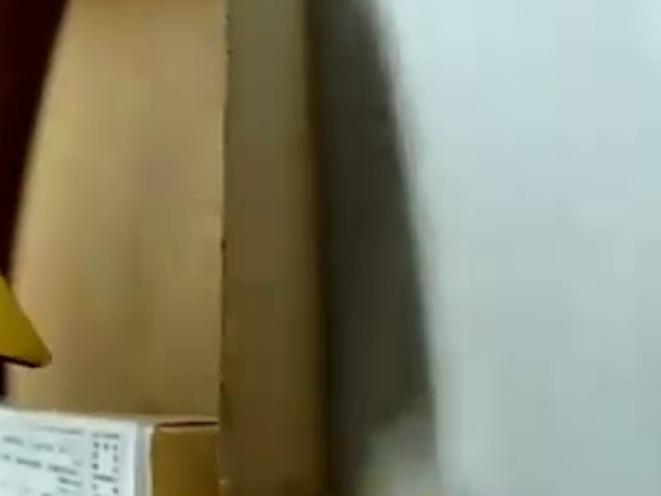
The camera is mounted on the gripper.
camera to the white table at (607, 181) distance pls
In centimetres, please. Somewhere near 16.2 centimetres.
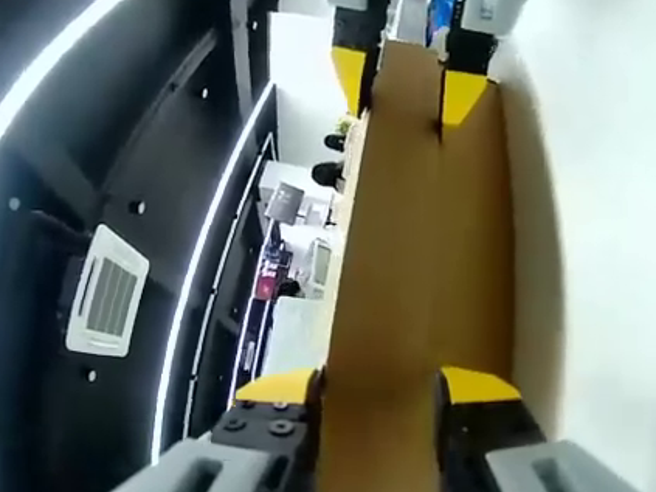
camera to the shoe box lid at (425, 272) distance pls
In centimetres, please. Somewhere near 14.5 centimetres.
